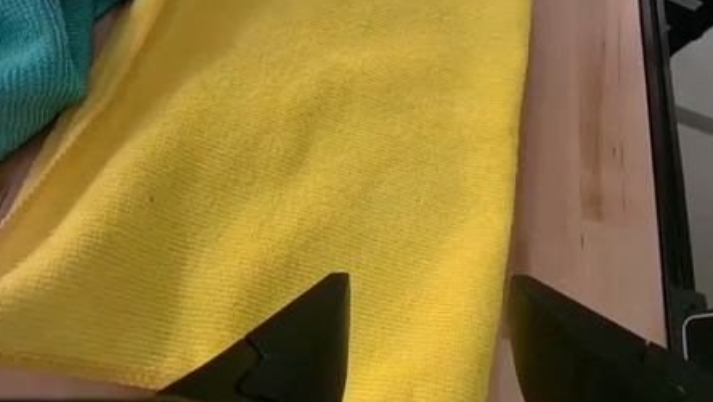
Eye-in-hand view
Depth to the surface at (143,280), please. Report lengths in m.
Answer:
Around 0.184 m.
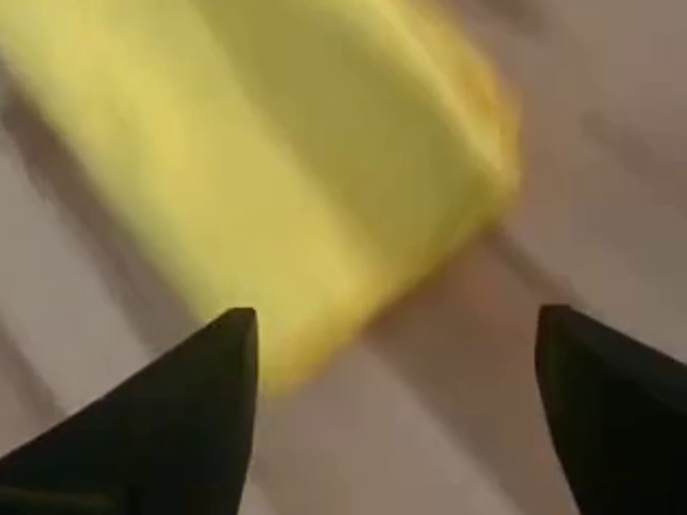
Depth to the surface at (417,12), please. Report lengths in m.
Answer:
Around 0.161 m.
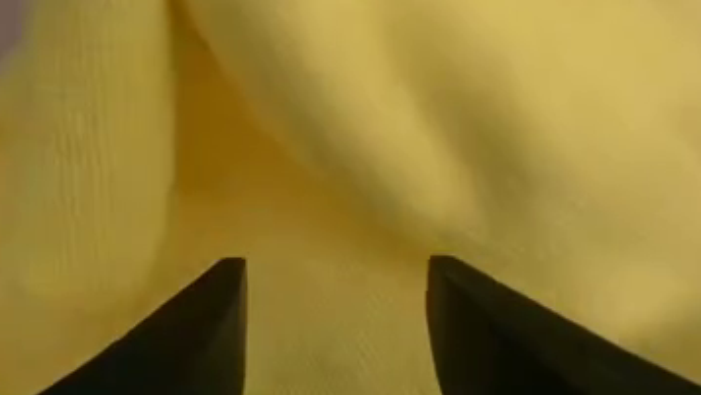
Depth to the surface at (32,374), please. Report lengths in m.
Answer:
Around 0.129 m.
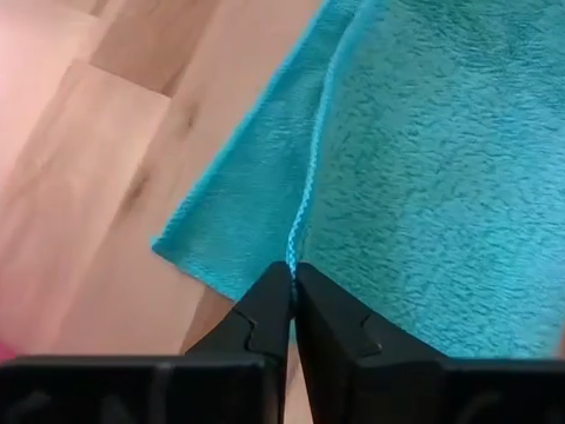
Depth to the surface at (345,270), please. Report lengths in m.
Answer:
Around 0.155 m.
